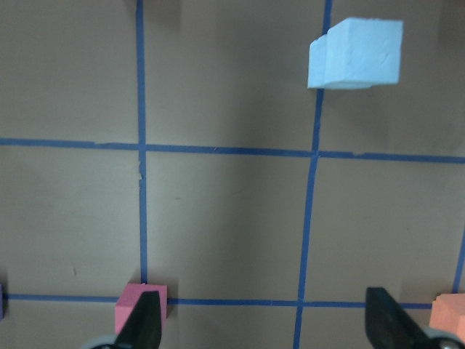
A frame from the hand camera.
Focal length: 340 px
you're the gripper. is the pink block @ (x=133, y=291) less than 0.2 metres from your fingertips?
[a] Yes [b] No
[b]
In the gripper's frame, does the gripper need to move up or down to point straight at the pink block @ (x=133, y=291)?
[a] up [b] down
[b]
